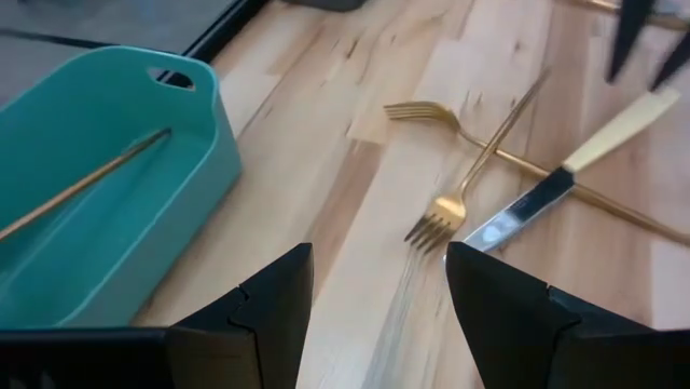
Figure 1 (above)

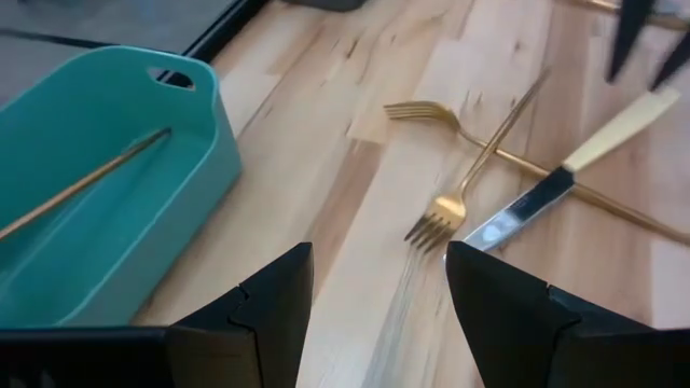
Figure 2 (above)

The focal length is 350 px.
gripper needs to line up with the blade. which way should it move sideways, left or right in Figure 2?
Right

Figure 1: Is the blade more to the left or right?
Right

